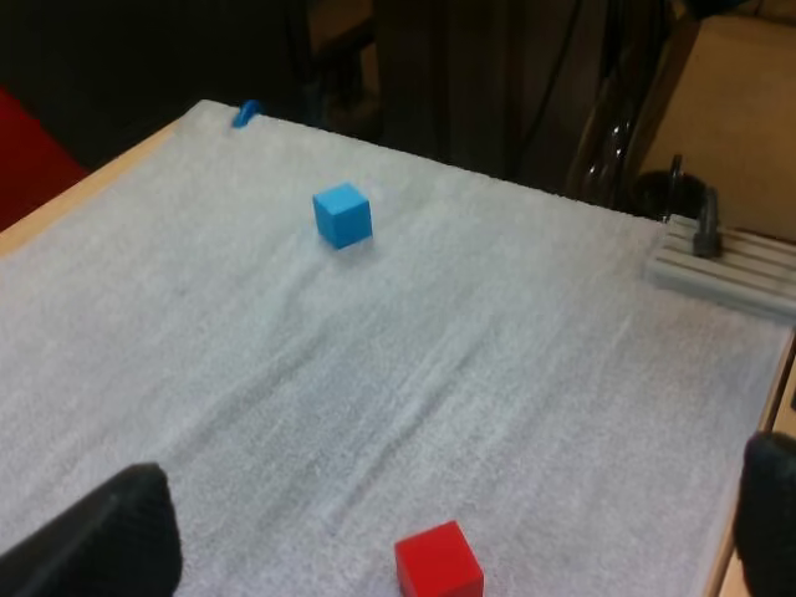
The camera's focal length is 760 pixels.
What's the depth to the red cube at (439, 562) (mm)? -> 344 mm
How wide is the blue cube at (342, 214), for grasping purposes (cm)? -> 4.6 cm
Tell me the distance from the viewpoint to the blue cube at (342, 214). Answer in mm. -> 571 mm
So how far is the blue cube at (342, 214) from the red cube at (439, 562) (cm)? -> 30.1 cm
